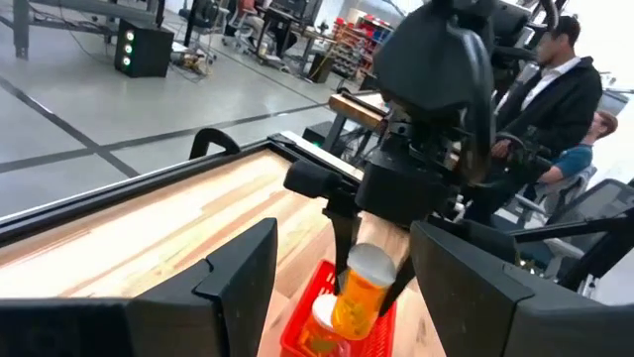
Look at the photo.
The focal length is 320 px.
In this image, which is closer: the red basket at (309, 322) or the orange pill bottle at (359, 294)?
orange pill bottle
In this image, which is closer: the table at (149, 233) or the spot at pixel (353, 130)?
table at (149, 233)
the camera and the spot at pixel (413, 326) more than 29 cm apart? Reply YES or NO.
YES
